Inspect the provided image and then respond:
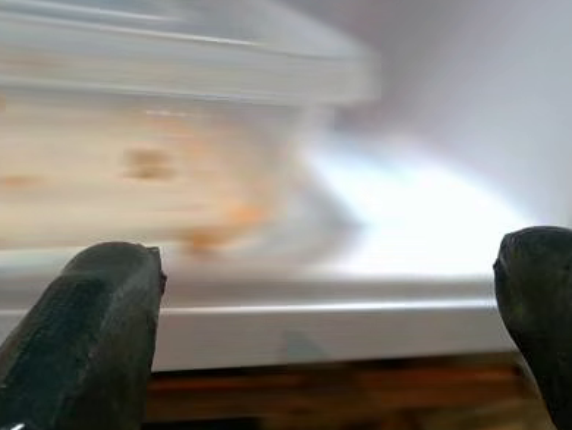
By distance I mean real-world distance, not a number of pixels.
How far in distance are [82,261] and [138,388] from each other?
0.76 inches

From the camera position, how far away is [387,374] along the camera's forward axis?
0.201m

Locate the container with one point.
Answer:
(40,140)

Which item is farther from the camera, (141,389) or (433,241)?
(433,241)

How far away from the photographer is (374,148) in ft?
0.881

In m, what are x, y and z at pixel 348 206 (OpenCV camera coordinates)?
(0.022, -0.003, 0.211)

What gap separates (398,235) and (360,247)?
2.0 cm

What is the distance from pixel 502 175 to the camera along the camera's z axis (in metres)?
0.236

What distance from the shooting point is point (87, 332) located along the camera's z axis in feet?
0.218

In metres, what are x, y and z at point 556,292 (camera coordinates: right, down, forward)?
(0.038, 0.011, 0.082)

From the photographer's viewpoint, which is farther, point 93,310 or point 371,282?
point 371,282

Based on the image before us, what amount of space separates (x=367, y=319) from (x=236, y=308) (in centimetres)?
4.5

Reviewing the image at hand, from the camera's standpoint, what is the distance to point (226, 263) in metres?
0.162

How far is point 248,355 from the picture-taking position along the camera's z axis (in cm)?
16.6

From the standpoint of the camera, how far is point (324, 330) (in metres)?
0.174

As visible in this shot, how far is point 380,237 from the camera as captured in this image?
0.197m

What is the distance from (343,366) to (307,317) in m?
0.035

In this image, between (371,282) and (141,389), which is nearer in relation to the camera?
(141,389)
